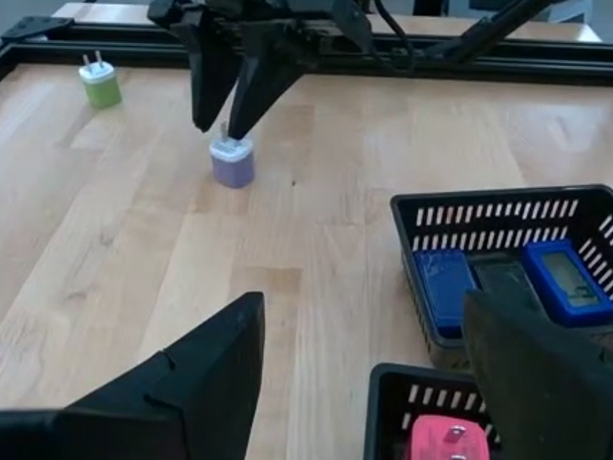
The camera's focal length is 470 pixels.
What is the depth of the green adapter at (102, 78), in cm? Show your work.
Real size ≈ 3.3 cm
Endpoints: (83, 86), (115, 74)
Size in pixels = √((115 - 83)² + (86 - 74)²) = 34 px
Distance from the camera = focal length × real size / size in pixels = 470 × 3.3 / 34 = 45.6 cm
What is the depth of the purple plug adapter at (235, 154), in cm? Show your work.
Real size ≈ 3.3 cm
Endpoints: (211, 154), (252, 154)
Size in pixels = 252 - 211 = 41 px
Distance from the camera = focal length × real size / size in pixels = 470 × 3.3 / 41 = 37.8 cm
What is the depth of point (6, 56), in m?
0.510
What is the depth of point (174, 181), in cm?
39.0
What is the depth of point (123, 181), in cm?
38.9
